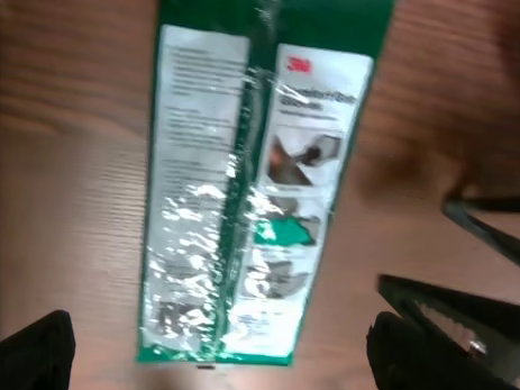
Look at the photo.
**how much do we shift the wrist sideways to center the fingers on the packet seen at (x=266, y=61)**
I'd say 0.031 meters to the right.

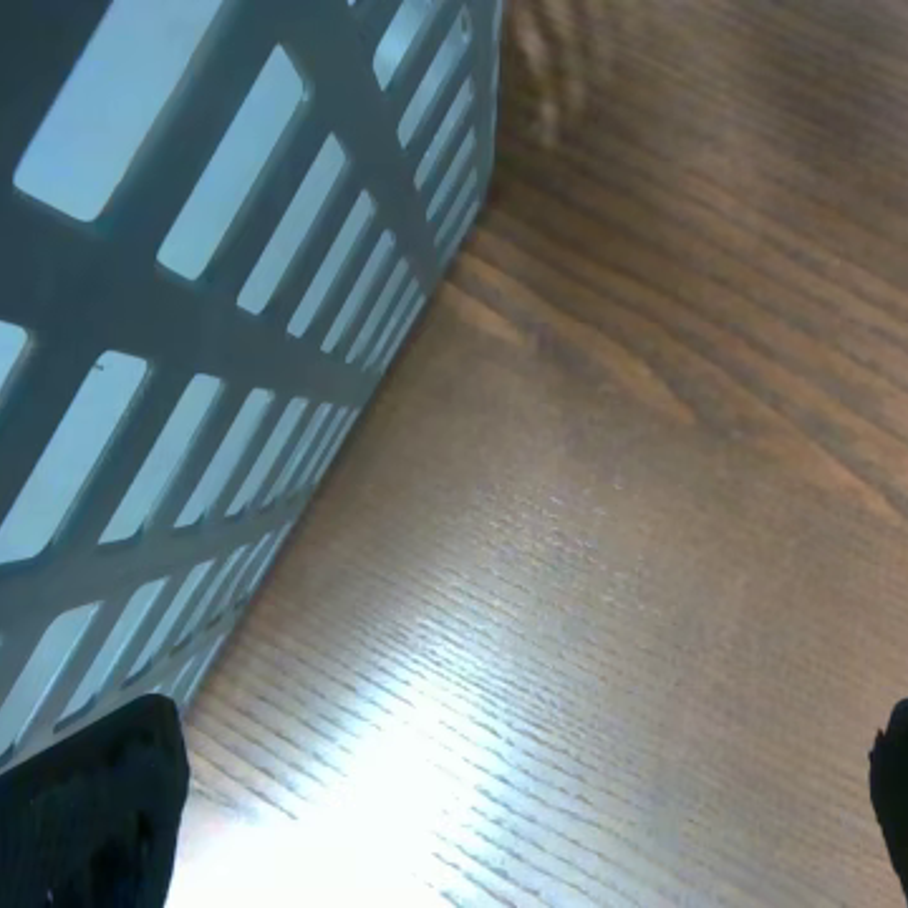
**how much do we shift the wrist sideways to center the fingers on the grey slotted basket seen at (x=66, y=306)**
I'd say 0.045 meters to the left.

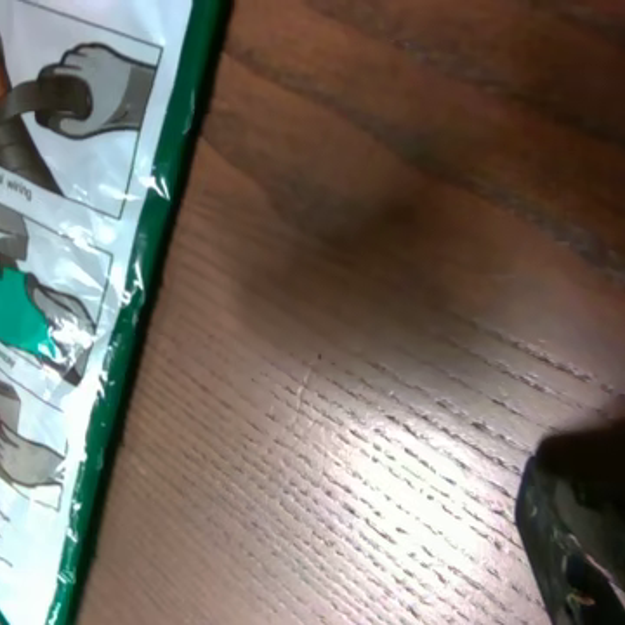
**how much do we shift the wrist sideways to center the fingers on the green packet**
I'd say 0.044 meters to the left.

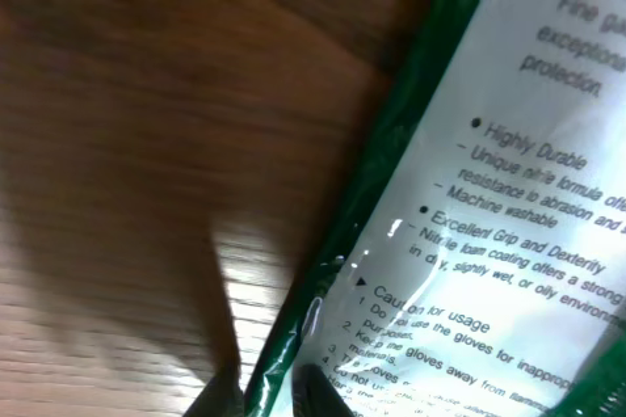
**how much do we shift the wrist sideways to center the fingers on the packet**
I'd say 0.045 meters to the right.

